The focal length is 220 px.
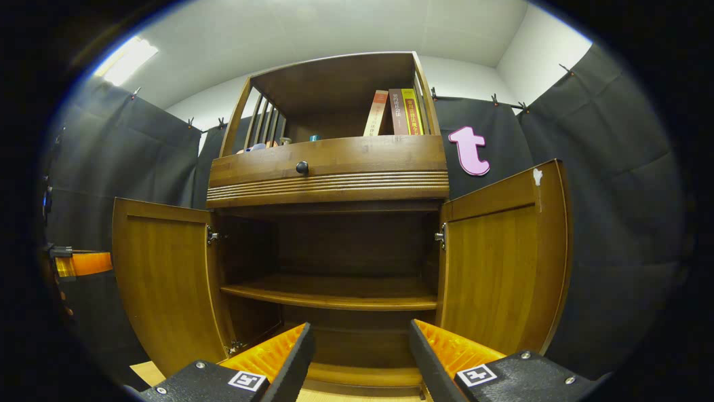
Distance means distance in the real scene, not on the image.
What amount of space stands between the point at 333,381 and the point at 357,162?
640mm

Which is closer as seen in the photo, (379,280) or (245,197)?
(245,197)

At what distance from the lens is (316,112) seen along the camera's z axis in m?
0.90

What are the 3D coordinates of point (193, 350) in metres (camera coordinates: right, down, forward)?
(-0.377, 0.370, 0.273)

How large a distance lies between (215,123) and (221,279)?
4.228ft

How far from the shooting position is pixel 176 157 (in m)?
0.88

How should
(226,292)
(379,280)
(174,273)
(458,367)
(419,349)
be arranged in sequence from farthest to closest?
(379,280) > (226,292) > (174,273) > (419,349) > (458,367)

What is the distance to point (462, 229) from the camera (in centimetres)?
29.7

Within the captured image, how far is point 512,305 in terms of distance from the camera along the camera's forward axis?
149 millimetres

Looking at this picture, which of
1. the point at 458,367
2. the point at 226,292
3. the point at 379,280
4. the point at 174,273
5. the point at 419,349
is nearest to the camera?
the point at 458,367

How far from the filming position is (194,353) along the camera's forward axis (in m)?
0.27

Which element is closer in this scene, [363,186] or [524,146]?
[363,186]

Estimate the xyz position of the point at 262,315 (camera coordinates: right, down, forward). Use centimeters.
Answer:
(-33.9, 45.4, 62.6)

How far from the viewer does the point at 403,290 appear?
480 millimetres

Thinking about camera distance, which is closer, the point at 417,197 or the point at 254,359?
the point at 254,359

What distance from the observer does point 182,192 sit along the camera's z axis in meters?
0.90

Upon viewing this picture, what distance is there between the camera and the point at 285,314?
0.79 m

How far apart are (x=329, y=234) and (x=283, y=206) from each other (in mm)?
417

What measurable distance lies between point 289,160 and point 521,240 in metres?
0.42

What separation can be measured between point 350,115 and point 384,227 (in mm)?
557

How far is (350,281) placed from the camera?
602 millimetres

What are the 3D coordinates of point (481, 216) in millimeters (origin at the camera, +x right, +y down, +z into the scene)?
(155, 19, 239)

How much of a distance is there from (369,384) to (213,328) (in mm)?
451
